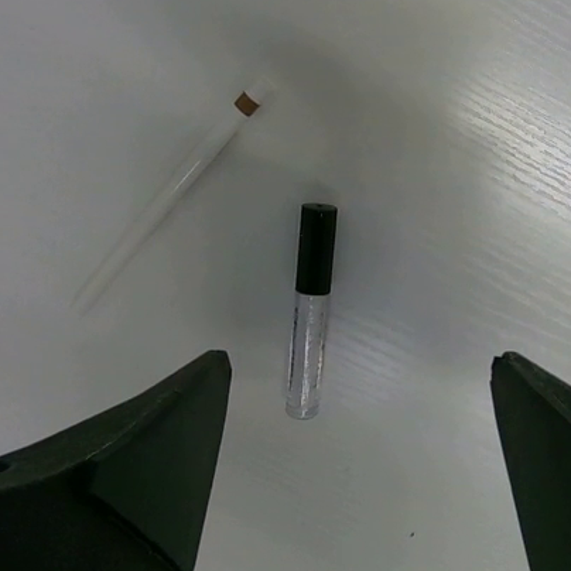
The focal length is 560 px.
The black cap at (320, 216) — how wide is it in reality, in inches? approximately 0.5 in
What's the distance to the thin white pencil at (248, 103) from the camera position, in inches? approximately 8.2 in
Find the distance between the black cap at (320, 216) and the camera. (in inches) approximately 8.2 in
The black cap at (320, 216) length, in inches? approximately 1.4 in
